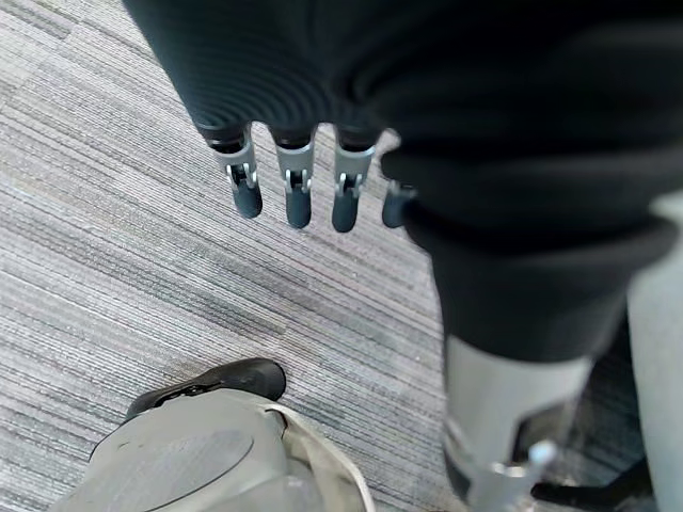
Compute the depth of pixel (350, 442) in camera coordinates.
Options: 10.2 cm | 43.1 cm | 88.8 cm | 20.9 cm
43.1 cm
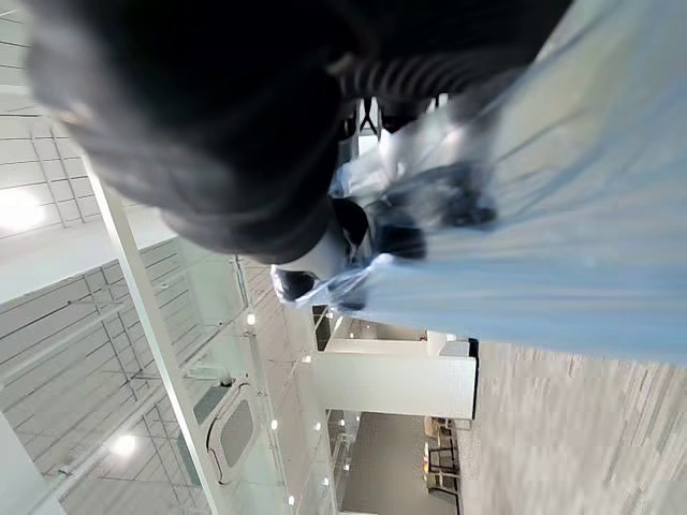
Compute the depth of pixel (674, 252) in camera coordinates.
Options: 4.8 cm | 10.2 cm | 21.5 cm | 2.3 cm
10.2 cm
